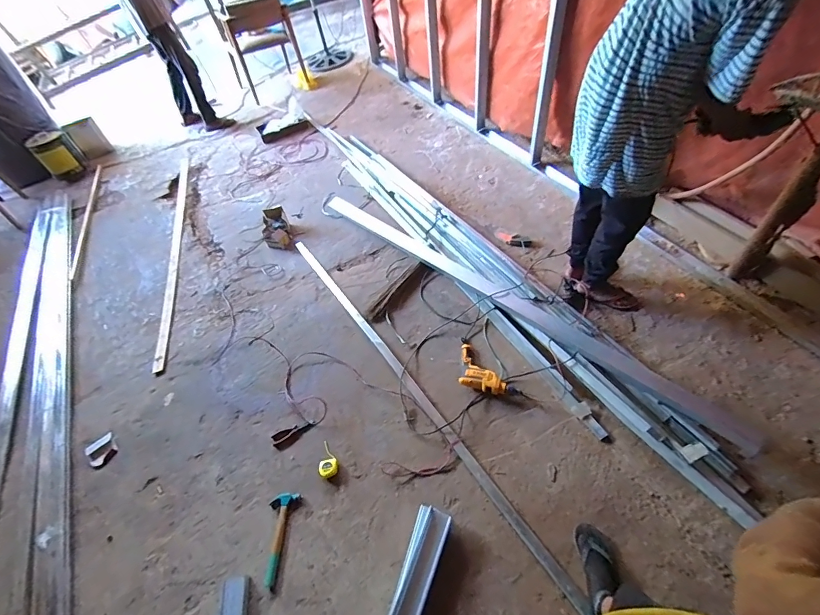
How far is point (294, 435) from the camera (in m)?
1.592
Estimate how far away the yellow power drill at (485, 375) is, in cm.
162.8
